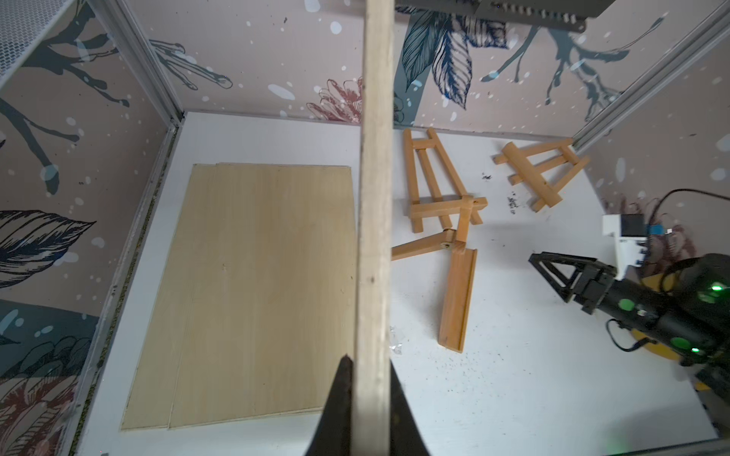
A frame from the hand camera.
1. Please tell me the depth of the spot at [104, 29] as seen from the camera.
Approx. 46.3 cm.
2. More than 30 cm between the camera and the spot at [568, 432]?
Yes.
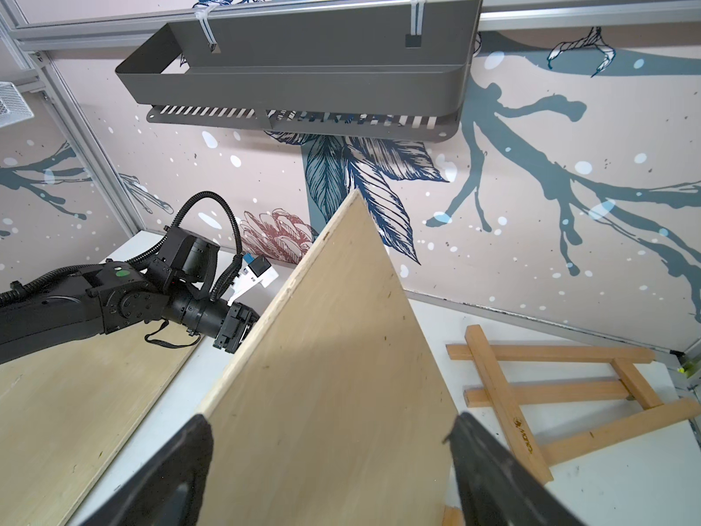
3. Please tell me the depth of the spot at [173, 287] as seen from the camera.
Approx. 40.8 cm.
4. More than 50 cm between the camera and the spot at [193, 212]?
Yes.
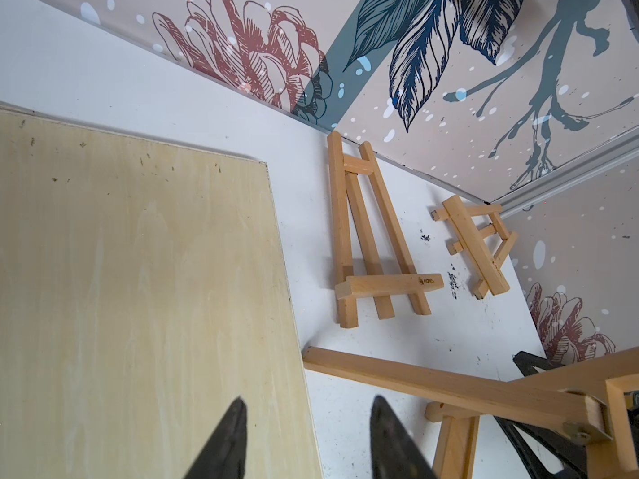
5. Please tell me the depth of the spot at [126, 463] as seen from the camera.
Approx. 20.2 cm.
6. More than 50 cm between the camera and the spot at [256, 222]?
No.
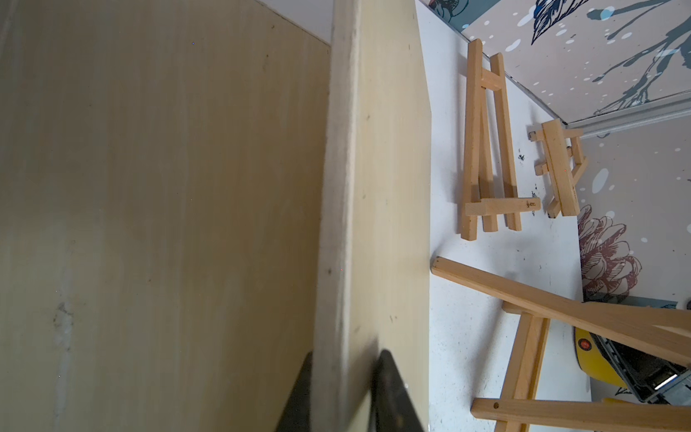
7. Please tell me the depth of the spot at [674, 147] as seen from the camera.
Approx. 65.8 cm.
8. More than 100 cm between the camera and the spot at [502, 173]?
No.
